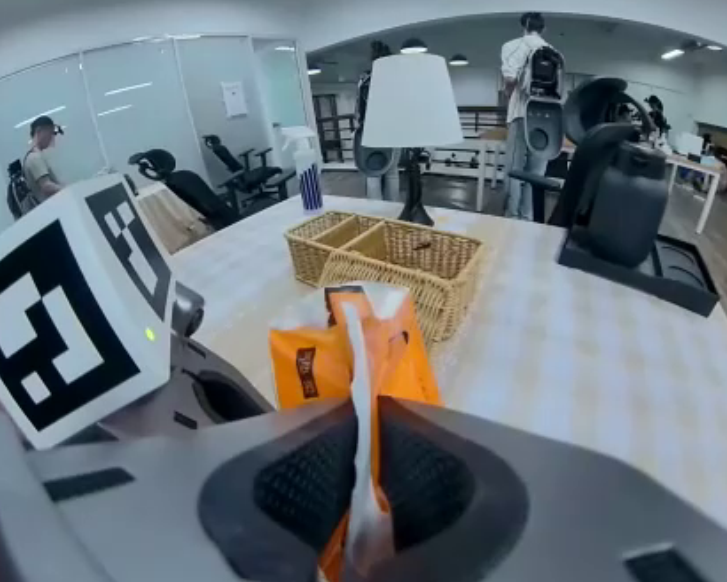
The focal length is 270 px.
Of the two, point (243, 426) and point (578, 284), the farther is point (578, 284).
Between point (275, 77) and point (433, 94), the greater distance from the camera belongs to point (275, 77).
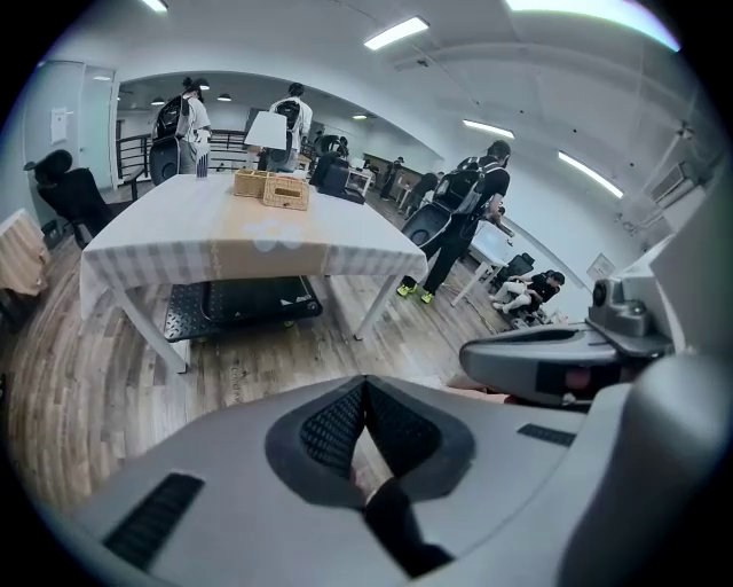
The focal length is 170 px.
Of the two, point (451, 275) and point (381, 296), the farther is point (451, 275).
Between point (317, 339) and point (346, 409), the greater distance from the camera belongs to point (317, 339).
